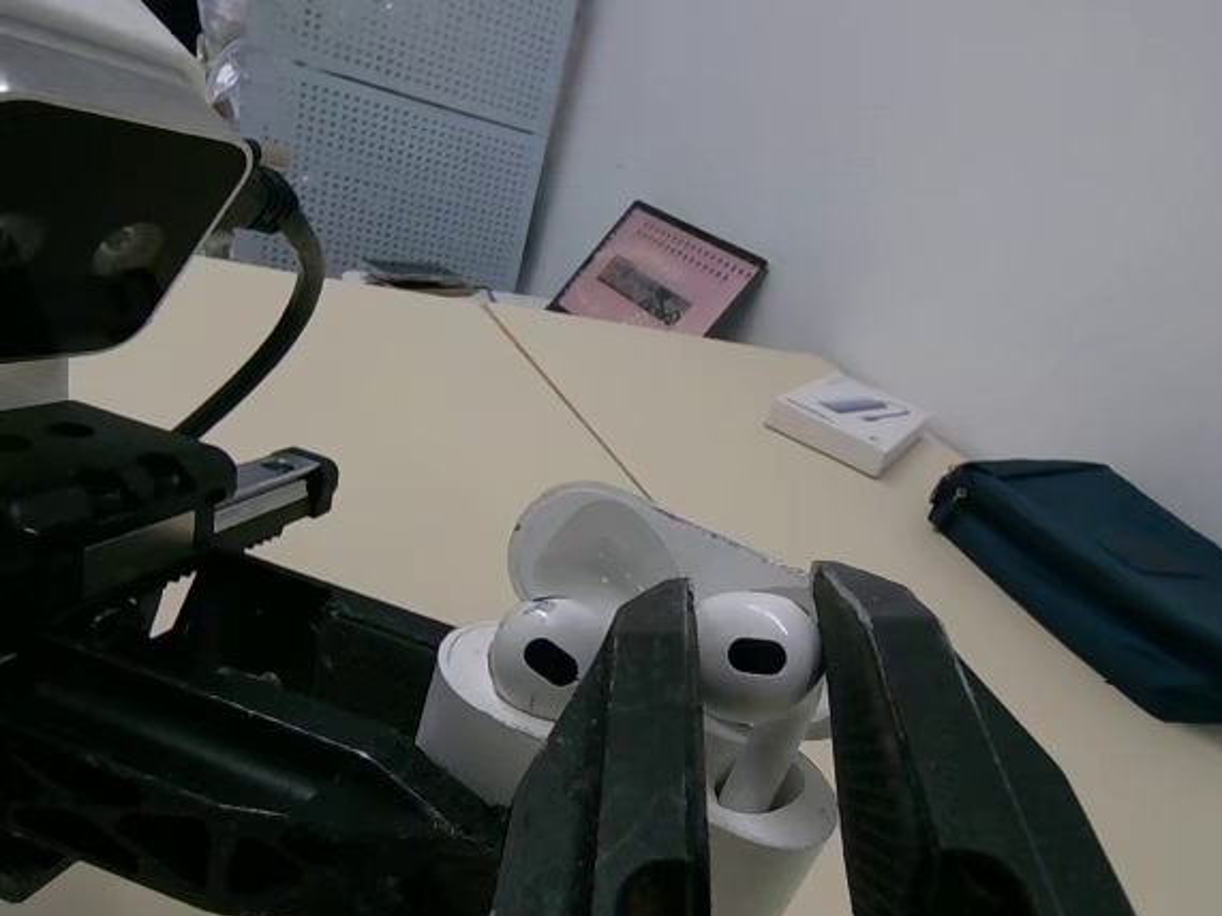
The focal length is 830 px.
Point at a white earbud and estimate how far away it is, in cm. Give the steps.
Position in the image: (758, 640)
Edges: (755, 593), (772, 804)
Apparent span = sqrt((772 - 755)^2 + (804 - 593)^2) = 212 px
Real span ≈ 2.5 cm
Distance = focal length * real span / apparent span = 830 * 2.5 / 212 = 9.8 cm
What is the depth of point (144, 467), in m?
0.120
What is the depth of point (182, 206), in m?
0.110
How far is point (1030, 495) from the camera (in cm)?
55.9
